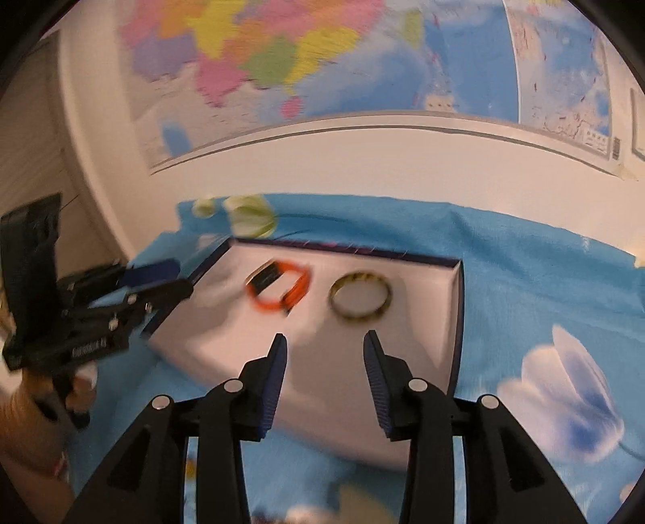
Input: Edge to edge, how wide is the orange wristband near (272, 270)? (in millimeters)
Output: 67
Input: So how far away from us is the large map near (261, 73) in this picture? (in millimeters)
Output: 242
